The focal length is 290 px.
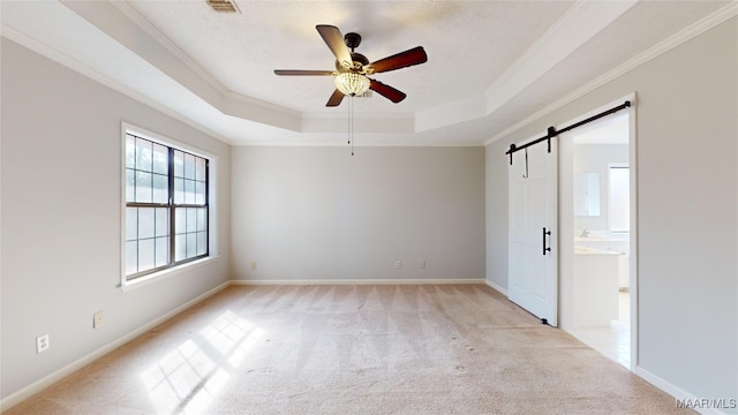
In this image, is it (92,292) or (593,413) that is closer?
(593,413)

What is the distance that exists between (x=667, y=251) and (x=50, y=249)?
453cm

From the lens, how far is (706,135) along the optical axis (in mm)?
1829

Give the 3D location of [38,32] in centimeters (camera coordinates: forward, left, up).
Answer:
(190, 219, 116)

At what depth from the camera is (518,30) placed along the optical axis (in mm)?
2270

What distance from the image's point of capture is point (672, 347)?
2027mm

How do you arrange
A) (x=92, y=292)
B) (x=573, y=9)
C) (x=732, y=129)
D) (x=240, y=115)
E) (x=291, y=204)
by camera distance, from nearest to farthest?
(x=732, y=129) → (x=573, y=9) → (x=92, y=292) → (x=240, y=115) → (x=291, y=204)

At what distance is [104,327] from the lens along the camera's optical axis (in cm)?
260

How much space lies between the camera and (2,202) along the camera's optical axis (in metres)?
1.86

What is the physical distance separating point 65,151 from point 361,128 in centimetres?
318

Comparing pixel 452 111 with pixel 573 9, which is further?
pixel 452 111

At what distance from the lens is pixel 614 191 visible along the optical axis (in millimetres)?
5043

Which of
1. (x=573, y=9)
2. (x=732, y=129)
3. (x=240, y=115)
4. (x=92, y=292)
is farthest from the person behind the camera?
(x=240, y=115)

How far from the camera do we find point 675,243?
200 centimetres

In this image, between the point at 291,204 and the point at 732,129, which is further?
the point at 291,204

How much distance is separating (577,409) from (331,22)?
10.6 feet

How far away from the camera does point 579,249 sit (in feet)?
11.6

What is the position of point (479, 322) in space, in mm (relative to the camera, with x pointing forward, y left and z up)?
(3365, -1294, -1348)

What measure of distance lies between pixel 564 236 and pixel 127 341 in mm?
4671

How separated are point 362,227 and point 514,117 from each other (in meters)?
2.84

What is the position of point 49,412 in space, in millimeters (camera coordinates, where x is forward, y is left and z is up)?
(1887, 2108, -1348)

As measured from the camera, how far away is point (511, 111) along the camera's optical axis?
345 centimetres

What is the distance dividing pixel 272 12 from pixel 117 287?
2833mm
